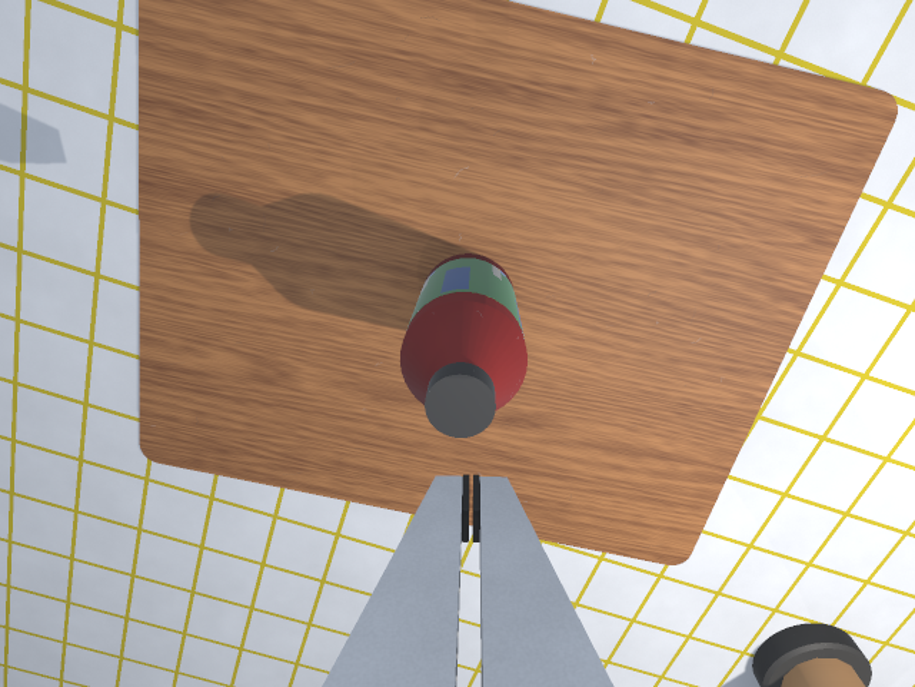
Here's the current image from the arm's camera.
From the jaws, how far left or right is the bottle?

left: 3 mm

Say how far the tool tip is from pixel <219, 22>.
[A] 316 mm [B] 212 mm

[A] 316 mm

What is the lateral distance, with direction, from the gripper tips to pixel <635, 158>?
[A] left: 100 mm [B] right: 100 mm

[B] right: 100 mm

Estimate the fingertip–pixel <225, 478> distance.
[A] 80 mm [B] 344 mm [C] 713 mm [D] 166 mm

[B] 344 mm

